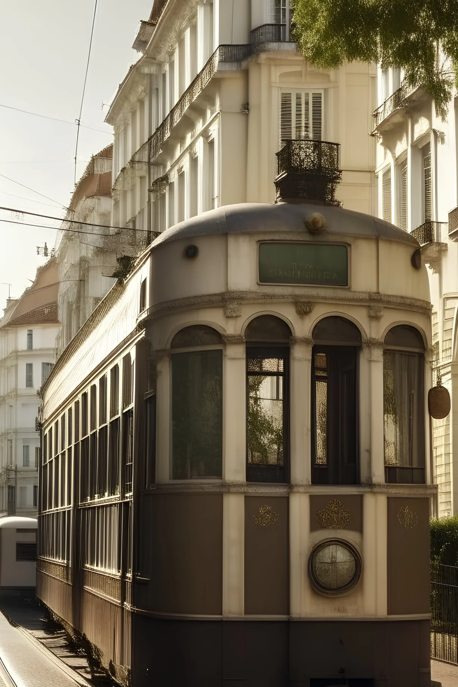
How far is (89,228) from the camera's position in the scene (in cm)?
6388

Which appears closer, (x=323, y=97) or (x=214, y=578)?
(x=214, y=578)

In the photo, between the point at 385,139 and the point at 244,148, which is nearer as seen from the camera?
the point at 385,139

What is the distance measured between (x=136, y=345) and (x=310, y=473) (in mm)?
2071

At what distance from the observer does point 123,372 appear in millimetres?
12545

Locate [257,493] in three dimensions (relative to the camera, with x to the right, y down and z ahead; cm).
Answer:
(20, 105, 1028)

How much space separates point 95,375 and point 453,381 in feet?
37.6

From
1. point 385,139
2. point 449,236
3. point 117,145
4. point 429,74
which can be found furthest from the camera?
point 117,145

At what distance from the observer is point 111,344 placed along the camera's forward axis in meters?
13.5

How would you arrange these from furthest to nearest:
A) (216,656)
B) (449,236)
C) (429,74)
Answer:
(449,236) → (429,74) → (216,656)

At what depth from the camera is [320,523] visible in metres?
10.3

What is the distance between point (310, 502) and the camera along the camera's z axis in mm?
10288

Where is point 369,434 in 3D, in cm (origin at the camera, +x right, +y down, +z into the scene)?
(100, 65, 1048)

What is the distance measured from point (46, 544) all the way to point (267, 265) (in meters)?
13.0

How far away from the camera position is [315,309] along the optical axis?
10616 mm

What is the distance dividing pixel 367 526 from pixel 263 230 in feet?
7.45

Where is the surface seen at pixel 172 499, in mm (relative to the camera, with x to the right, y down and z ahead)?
(-405, 1118, 10505)

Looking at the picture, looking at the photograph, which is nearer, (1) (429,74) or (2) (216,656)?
(2) (216,656)

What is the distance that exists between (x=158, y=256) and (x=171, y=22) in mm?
34729

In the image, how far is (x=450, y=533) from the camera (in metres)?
22.1

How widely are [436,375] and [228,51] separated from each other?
14738mm

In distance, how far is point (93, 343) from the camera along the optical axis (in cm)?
1559

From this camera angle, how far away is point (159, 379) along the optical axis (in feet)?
35.5
